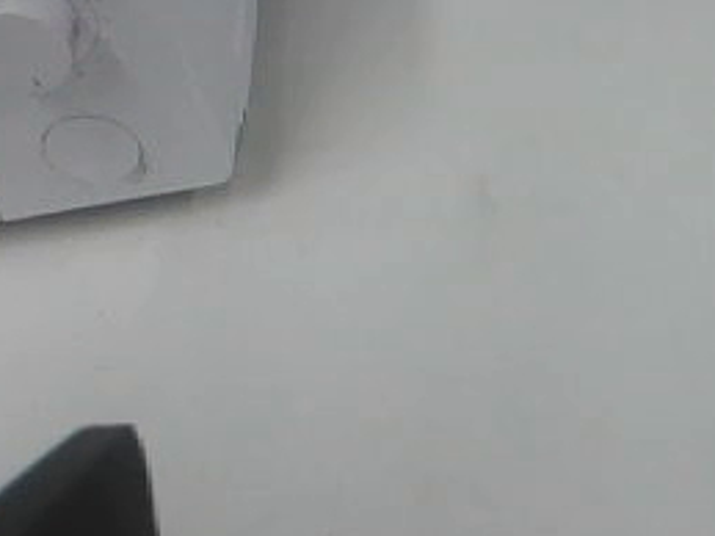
hey which is further back, the spot at pixel <661, 139> or the spot at pixel <415, 26> Answer: spot at pixel <415, 26>
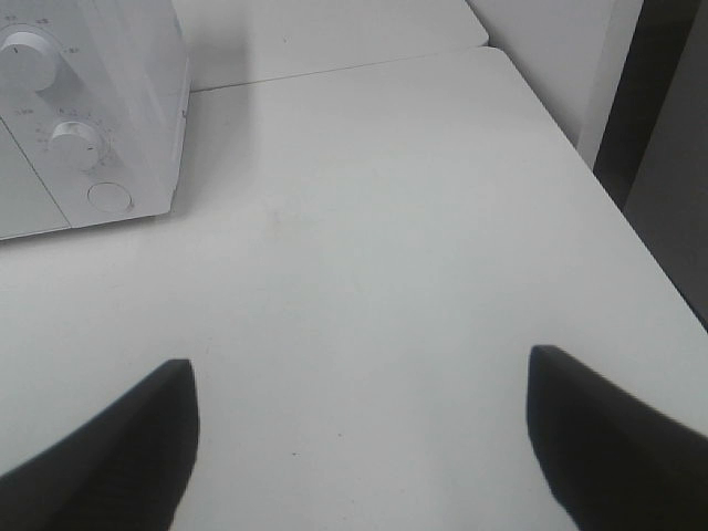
hey which is further back, the spot at pixel <183, 386> or the spot at pixel <535, 300> Answer: spot at pixel <535, 300>
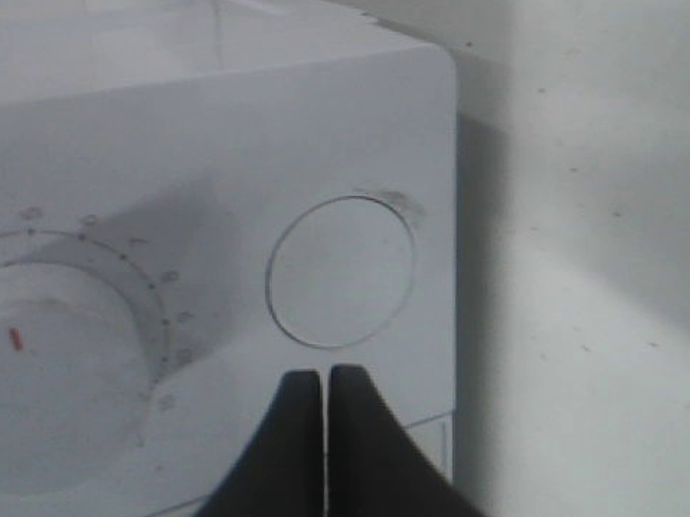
hey which is further back, the spot at pixel <467, 451> or the spot at pixel <484, 213> Answer: spot at pixel <467, 451>
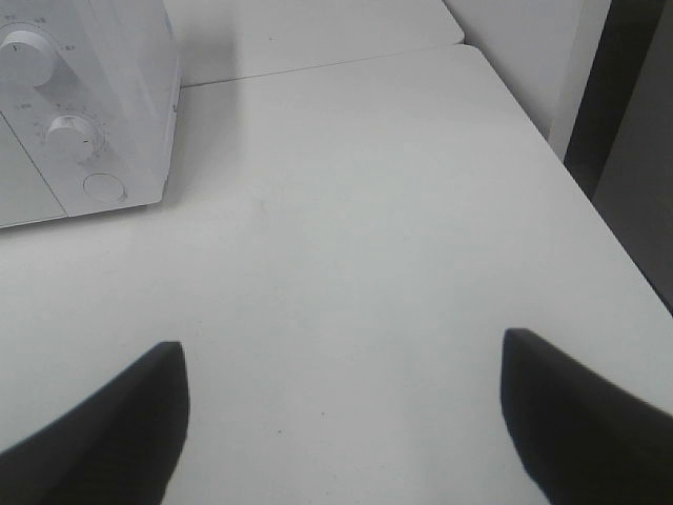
hey which is further back, the spot at pixel <260, 441> or the spot at pixel <66, 293> Answer: spot at pixel <66, 293>
